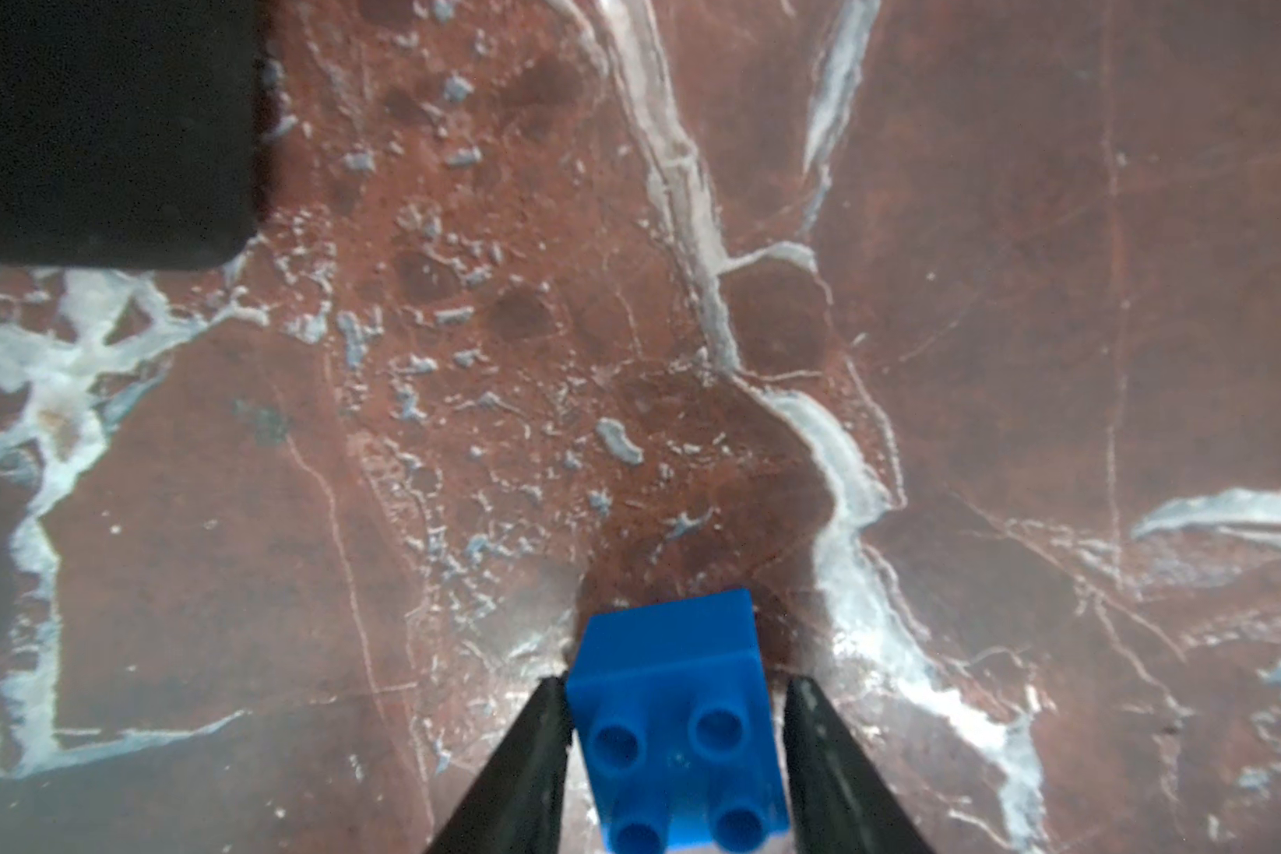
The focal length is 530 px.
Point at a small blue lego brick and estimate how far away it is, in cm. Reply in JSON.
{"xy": [668, 695], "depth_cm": 8.3}
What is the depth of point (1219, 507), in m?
0.094
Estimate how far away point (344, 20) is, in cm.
8.7
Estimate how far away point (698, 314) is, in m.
0.093
